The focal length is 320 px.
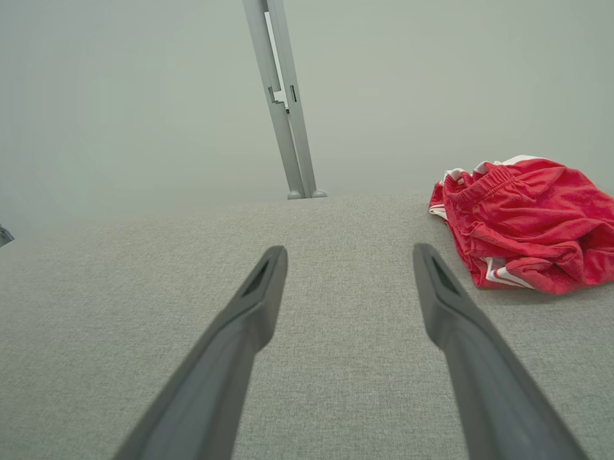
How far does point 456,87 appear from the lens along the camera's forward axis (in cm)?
65.2

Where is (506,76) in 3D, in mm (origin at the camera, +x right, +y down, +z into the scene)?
(425, -329, 623)

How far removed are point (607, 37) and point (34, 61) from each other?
128.8cm

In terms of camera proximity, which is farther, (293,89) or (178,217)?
(293,89)

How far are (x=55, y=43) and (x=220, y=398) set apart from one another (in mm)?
1014

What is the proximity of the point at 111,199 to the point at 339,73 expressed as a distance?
2.471 ft

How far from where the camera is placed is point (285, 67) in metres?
0.696

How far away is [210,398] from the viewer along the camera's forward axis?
6.4 centimetres

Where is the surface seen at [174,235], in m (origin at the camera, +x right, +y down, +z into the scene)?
(-0.190, 0.008, 0.478)

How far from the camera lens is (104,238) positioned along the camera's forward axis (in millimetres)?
520

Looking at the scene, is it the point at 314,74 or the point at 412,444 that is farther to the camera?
the point at 314,74

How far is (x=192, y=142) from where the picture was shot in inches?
33.09

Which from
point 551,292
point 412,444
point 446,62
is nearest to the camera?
point 412,444

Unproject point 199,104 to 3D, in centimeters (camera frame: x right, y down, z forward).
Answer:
(-25.7, -30.4, 78.5)

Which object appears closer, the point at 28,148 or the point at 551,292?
the point at 551,292

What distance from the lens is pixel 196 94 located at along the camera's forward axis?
772mm

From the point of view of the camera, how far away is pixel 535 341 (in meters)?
0.226

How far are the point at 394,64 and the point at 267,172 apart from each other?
405 millimetres

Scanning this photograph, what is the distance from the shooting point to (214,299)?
0.336m

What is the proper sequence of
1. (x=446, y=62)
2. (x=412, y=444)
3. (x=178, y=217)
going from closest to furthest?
(x=412, y=444) → (x=178, y=217) → (x=446, y=62)

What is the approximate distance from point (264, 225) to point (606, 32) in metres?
0.778

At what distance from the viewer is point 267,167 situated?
0.846m

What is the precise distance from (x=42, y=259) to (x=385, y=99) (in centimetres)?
69.3
